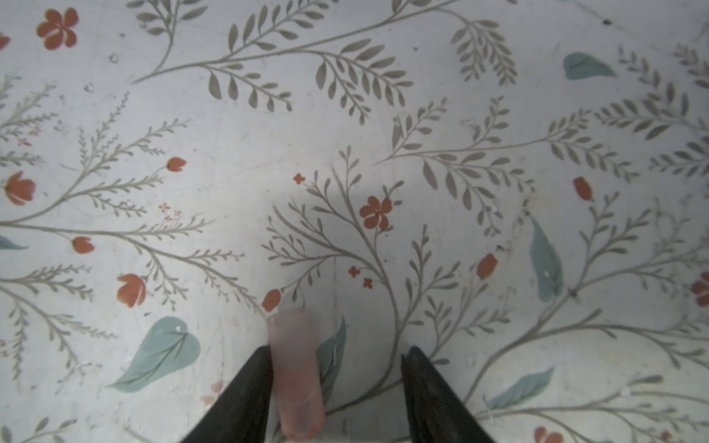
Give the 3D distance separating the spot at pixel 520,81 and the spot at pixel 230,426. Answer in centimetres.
14.7cm.
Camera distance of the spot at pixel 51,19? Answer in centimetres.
9.3cm.
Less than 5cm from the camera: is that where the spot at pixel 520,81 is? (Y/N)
N.
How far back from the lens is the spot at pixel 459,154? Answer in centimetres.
10.5cm.
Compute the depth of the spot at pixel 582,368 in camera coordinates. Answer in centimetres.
10.6cm.
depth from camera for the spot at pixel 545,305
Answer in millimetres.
106mm.
